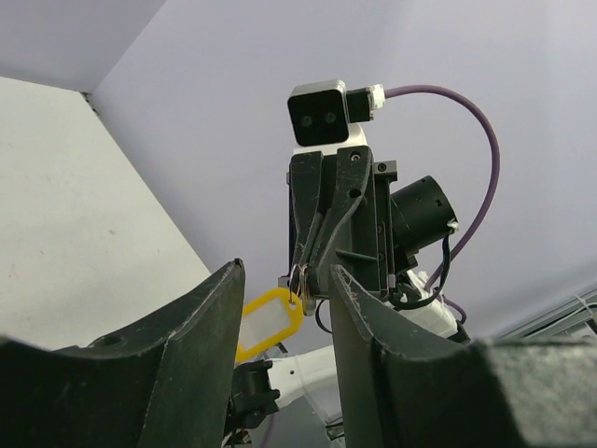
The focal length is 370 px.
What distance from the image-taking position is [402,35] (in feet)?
2.308

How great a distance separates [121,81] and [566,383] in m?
1.052

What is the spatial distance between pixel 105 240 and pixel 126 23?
0.503m

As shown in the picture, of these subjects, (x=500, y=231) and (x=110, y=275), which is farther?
(x=500, y=231)

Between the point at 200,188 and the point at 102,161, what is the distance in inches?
8.57

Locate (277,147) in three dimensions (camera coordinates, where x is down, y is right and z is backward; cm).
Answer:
(-17.8, -4.2, -81.5)

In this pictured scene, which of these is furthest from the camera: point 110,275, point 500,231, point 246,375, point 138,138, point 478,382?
point 138,138

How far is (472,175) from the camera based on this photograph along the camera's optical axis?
2.301ft

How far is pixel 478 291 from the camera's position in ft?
2.406

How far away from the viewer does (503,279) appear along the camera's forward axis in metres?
0.716

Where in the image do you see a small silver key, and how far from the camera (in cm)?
[305, 290], 16.8 cm

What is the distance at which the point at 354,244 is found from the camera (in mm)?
239

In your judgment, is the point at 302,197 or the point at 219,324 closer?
the point at 219,324

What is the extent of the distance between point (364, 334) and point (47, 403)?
57mm

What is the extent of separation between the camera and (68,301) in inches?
21.51

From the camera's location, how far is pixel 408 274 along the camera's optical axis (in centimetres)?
38.1

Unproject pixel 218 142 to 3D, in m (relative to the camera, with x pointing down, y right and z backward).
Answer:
(-0.199, -0.181, -0.853)

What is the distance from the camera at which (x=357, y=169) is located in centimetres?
23.8

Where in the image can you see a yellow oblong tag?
[269, 320]
